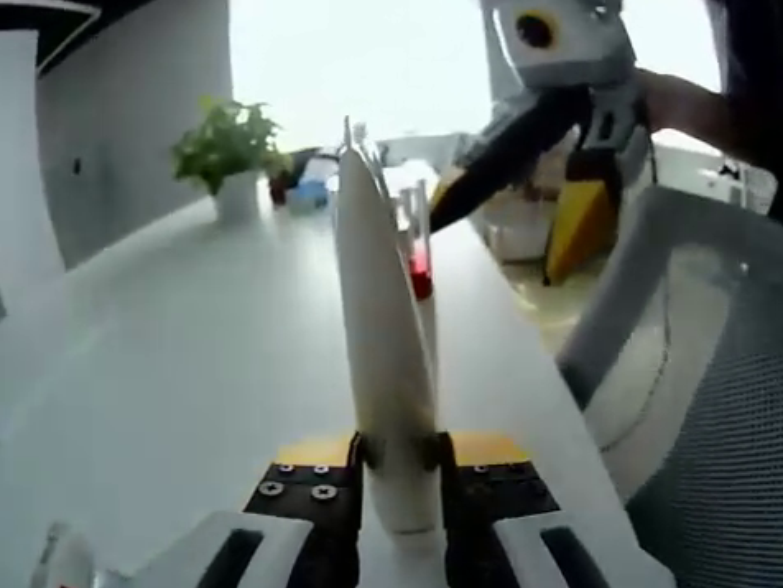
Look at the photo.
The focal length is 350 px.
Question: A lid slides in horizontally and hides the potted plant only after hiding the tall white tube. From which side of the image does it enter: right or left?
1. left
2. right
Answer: 2. right

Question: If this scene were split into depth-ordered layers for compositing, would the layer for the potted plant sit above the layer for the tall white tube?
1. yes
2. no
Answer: 2. no

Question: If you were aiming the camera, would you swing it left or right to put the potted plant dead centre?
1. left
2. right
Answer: 1. left

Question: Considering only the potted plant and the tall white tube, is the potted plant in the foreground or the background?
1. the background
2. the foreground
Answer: 1. the background

